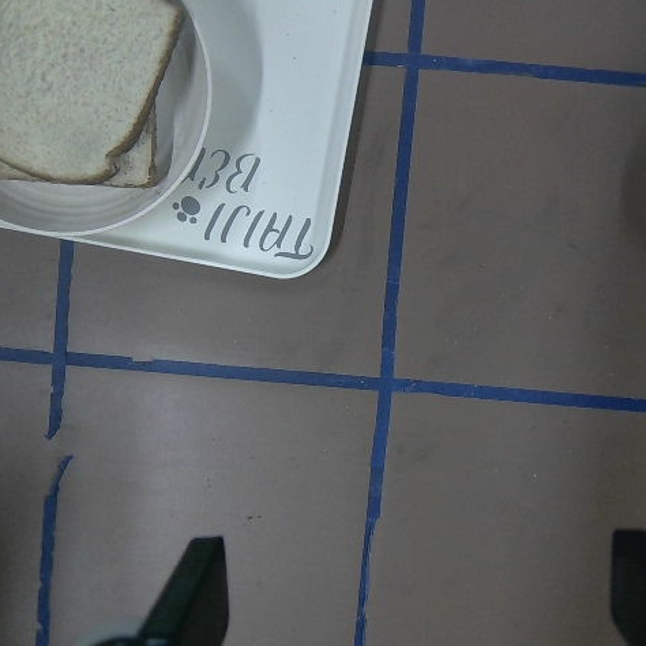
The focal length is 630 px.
EE-frame vertical error the bread at 67,66: 194 mm up.
fingertip plane to the bread at 67,66: 276 mm.
sideways offset of the bread at 67,66 from fingertips: 210 mm to the left.
